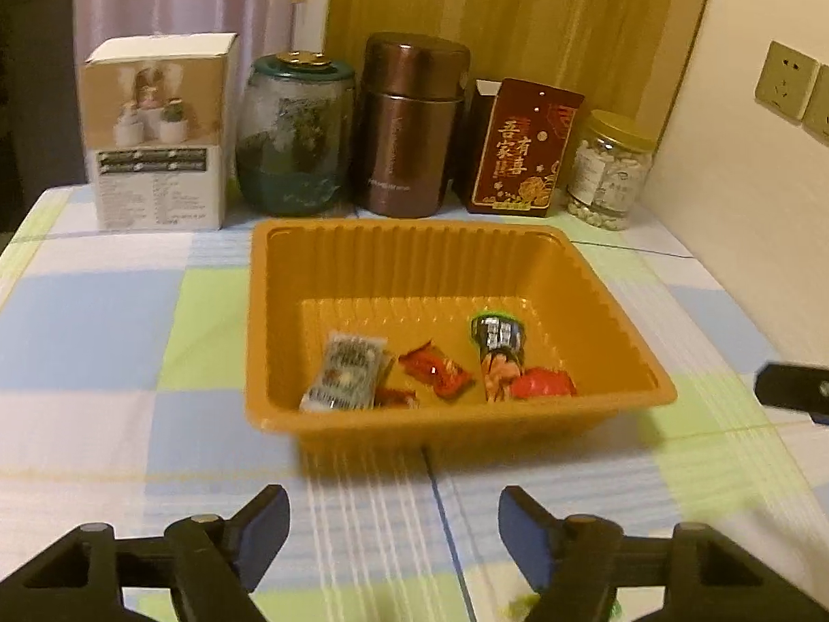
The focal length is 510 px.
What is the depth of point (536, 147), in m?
0.521
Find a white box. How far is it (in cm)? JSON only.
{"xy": [157, 111], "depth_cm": 37.2}
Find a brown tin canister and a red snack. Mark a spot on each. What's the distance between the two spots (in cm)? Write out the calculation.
Brown tin canister: at (414, 77), depth: about 43.8 cm
Red snack: at (426, 363), depth: about 36.1 cm
Gap in the image plane: about 28.2 cm
Depth gap = 43.8 - 36.1 = 7.7 cm
Straight-line distance = sqrt(gap in the image plane^2 + depth gap^2) = sqrt(28.2^2 + 7.7^2) = 29.2 cm
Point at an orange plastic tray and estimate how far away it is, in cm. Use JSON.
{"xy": [410, 283], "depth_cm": 43.0}
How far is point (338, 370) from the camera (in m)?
0.334
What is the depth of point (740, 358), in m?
0.460
